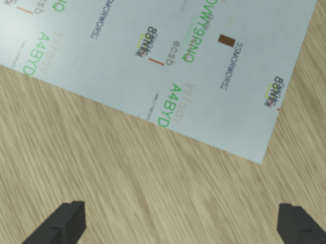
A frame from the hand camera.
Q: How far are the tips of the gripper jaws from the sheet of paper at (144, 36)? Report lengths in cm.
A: 15.4 centimetres
